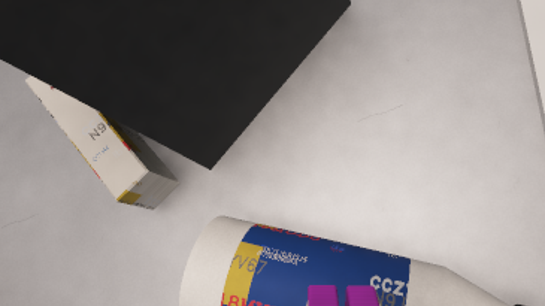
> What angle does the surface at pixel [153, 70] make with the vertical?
roughly 0°
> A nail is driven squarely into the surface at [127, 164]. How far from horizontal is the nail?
roughly 89°
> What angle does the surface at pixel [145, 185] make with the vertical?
roughly 1°
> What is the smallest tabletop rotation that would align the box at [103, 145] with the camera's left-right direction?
roughly 47°
